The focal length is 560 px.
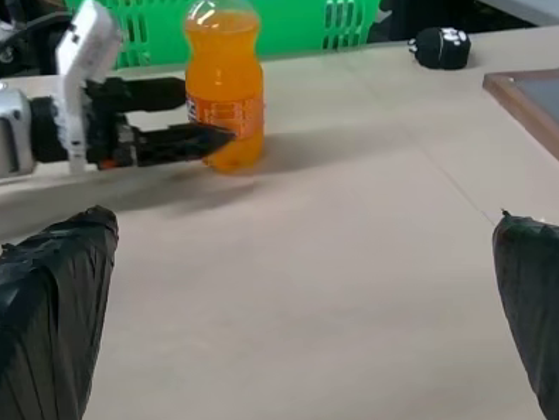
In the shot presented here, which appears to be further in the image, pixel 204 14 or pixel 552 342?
pixel 204 14

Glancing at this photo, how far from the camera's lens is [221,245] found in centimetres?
36.6

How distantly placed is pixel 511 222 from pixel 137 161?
33.3 centimetres

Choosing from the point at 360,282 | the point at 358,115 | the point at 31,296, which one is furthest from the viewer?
the point at 358,115

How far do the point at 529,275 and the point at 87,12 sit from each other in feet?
1.108

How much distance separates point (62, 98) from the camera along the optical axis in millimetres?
361

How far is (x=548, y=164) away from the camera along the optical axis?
1.447ft

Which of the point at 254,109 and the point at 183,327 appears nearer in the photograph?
the point at 183,327

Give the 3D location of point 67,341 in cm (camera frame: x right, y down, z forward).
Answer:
(-2.9, 1.8, 7.6)

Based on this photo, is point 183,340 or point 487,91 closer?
point 183,340

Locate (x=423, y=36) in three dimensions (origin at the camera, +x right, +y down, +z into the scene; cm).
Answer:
(15.4, -18.6, 59.5)

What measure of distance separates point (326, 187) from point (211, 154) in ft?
0.296

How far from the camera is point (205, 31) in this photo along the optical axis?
38.2 centimetres

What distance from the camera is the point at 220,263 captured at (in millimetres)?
351

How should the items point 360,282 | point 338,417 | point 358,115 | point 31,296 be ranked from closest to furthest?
point 31,296, point 338,417, point 360,282, point 358,115

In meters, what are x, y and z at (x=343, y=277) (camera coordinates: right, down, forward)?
(0.038, 0.041, 0.341)

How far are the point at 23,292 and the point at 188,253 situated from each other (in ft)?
0.959

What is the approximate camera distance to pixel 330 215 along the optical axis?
0.390 metres

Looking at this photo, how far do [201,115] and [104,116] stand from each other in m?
0.071

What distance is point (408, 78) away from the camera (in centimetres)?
57.0

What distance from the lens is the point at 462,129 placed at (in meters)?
0.489

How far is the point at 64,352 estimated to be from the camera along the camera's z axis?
7.4 centimetres

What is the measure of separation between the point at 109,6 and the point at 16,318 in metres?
0.564
